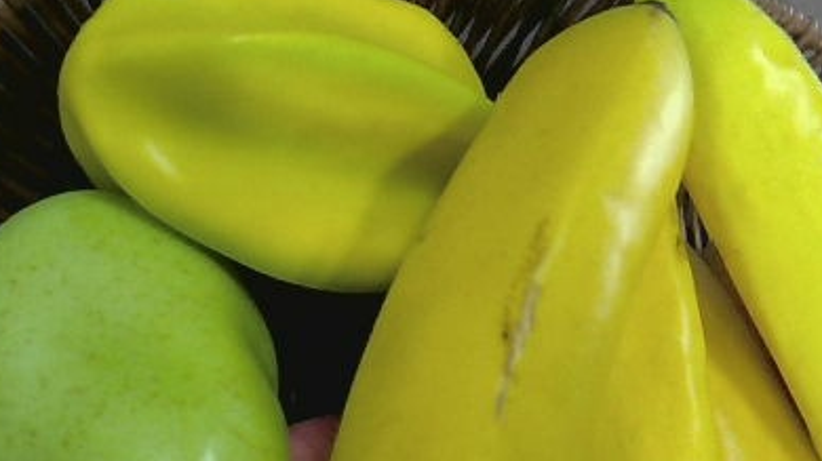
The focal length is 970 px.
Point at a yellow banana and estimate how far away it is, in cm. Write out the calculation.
Location: (468, 419)
Edges: (352, 388), (587, 440)
Span in the image = √((587 − 352)² + (440 − 388)²) = 241 px
Actual span ≈ 4.1 cm
Distance from the camera = focal length × actual span / span in the image = 970 × 4.1 / 241 = 16.5 cm
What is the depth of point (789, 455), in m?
0.216
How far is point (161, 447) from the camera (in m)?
0.165
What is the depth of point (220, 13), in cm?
19.1
